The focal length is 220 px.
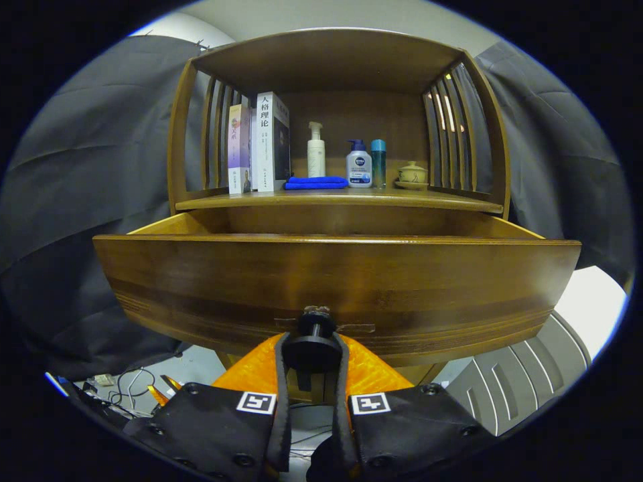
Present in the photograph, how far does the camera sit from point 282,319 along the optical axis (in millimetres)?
153

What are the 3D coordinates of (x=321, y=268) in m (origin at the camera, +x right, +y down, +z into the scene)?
(0.000, 0.020, 0.139)

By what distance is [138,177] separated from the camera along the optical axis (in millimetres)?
597

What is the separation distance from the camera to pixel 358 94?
1.668 feet

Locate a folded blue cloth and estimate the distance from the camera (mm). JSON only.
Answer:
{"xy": [315, 182], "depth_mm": 452}

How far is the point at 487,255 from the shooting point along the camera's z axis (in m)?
0.13

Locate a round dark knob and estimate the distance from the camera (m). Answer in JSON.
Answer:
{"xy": [313, 348], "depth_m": 0.109}

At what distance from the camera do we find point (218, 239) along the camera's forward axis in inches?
5.47

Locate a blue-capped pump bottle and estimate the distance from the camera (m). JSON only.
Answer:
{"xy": [359, 164], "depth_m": 0.480}

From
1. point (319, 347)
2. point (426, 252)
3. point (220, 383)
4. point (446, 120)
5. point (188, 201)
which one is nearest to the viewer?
point (220, 383)

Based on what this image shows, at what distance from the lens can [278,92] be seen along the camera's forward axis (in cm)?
51.6

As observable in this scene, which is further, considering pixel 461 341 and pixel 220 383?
pixel 461 341

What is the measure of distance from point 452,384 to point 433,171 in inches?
28.59

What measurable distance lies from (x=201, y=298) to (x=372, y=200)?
23.4 centimetres

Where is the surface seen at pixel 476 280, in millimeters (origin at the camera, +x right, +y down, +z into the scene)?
(118, 32, 134)

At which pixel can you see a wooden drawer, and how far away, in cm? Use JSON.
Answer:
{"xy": [338, 281], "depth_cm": 14.1}

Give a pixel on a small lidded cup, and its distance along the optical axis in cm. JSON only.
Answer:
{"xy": [412, 174], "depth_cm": 48.4}

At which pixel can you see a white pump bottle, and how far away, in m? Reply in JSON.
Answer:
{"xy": [316, 150], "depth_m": 0.484}

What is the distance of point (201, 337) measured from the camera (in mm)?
167

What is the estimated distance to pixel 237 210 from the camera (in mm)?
423

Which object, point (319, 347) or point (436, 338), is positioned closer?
point (319, 347)

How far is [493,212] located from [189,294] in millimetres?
411

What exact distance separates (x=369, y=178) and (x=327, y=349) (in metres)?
0.47
